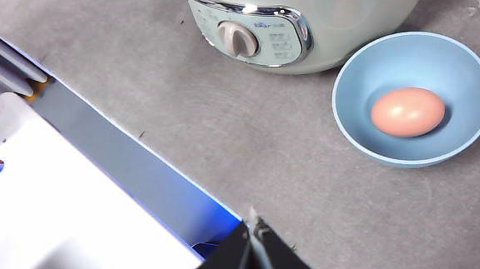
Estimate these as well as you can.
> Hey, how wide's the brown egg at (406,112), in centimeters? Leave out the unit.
4.3
